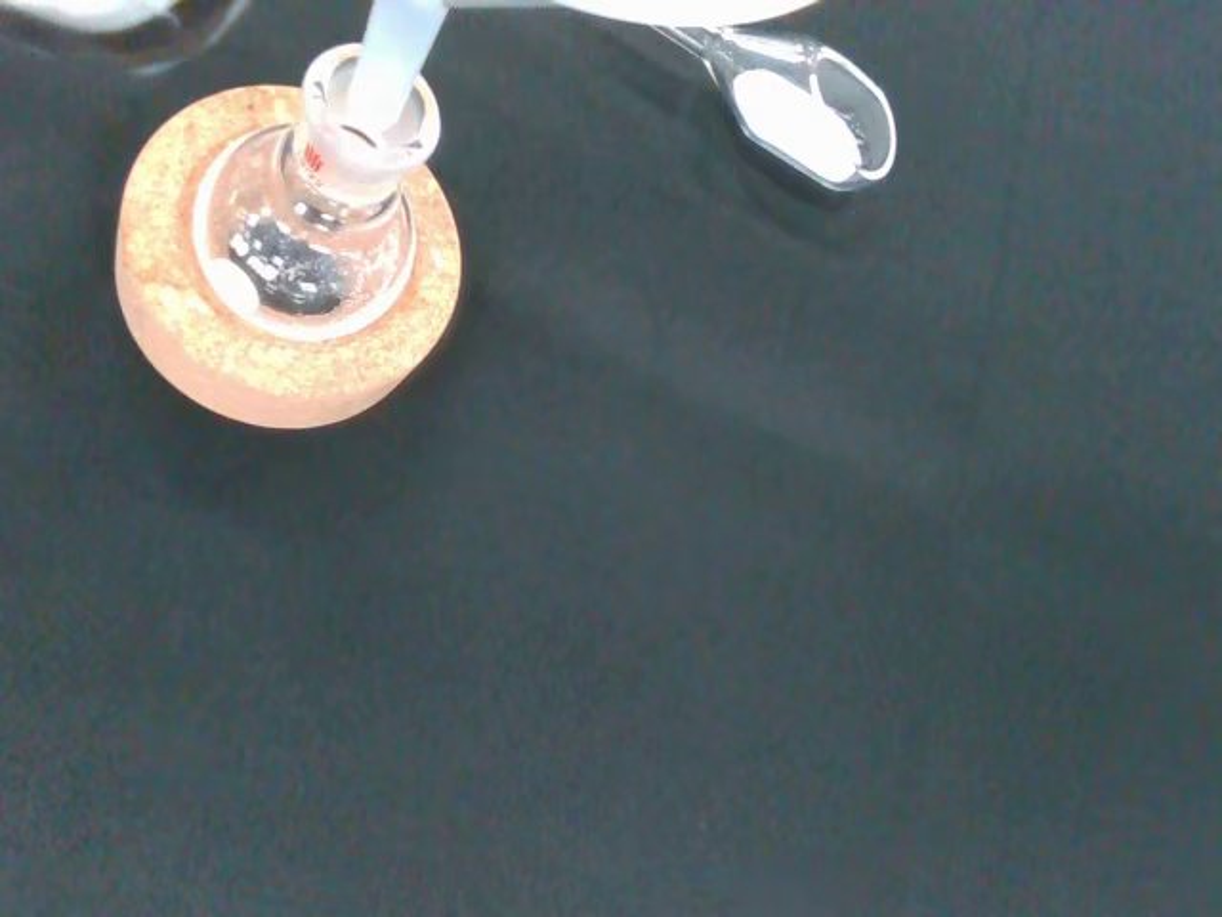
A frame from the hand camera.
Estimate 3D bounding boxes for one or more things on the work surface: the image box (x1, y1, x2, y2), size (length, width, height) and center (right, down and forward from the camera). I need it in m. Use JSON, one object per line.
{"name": "glass weighing funnel", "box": [655, 27, 895, 193], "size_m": [0.084, 0.035, 0.016], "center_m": [0.056, -0.117, 0.377]}

